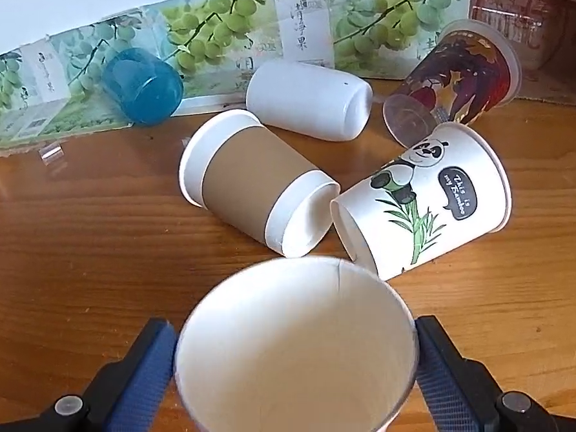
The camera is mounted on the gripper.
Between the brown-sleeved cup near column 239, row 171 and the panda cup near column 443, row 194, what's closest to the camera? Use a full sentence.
Comparing how far the brown-sleeved cup near column 239, row 171 and the panda cup near column 443, row 194 are from the camera, the nearer is the panda cup.

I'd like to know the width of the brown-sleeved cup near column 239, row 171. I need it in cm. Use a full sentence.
A gripper closing on the brown-sleeved cup near column 239, row 171 needs an opening of about 5.7 centimetres.

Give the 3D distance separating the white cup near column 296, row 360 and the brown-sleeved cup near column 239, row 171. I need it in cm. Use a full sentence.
Between the white cup near column 296, row 360 and the brown-sleeved cup near column 239, row 171, the distance is 11.9 centimetres.

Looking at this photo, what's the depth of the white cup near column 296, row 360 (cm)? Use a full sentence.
The white cup near column 296, row 360 has a depth from the camera of 13.6 centimetres.

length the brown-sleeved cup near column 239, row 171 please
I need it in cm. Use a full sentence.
In the real world, the longest dimension of the brown-sleeved cup near column 239, row 171 is about 9.7 centimetres.

